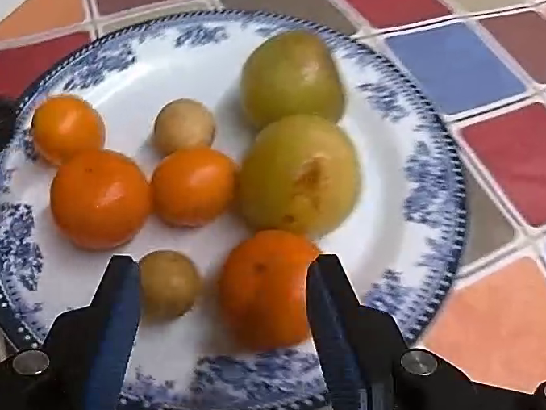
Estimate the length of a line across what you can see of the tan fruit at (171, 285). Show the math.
Actual size ≈ 2.4 cm
Edges: (168, 250), (175, 318)
Size in pixels = √((175 - 168)² + (318 - 250)²) = 68 px
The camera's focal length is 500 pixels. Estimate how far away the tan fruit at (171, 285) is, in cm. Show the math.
Distance from the camera = focal length · actual size / size in pixels = 500 · 2.4 / 68 = 17.6 cm
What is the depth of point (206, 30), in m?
0.276
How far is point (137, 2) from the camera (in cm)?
32.0
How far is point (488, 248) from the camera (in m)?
0.191
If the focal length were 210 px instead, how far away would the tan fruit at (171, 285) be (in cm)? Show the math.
Distance from the camera = focal length · actual size / size in pixels = 210 · 2.4 / 68 = 7.4 cm
